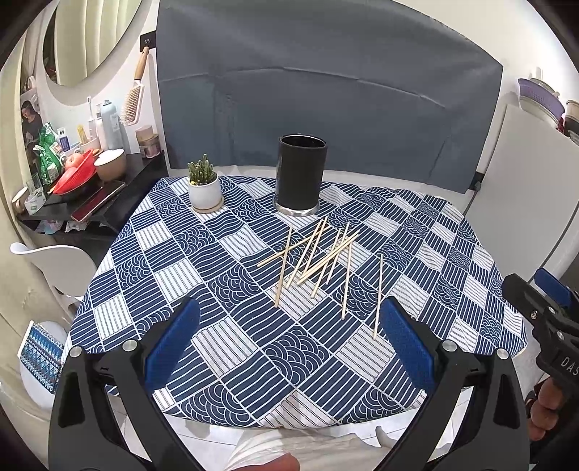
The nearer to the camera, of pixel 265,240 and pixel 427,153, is pixel 265,240.
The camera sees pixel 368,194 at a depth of 621 mm.
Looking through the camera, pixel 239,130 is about 599 mm away.
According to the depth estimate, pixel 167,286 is 341 mm from the camera.
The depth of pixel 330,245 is 452 mm.
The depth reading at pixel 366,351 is 286 mm.
